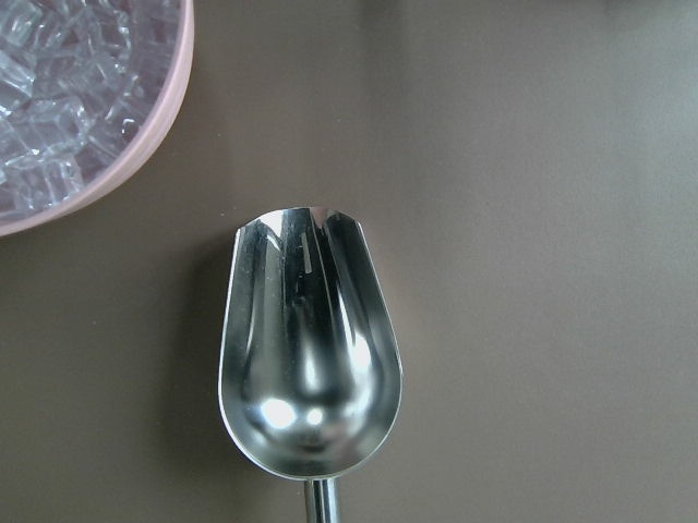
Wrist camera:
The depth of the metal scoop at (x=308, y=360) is 285 millimetres.
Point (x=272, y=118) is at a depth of 304 millimetres.
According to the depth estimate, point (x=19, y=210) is 226 millimetres from the camera.
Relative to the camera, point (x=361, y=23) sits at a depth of 304 millimetres.
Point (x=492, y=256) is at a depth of 314 millimetres.
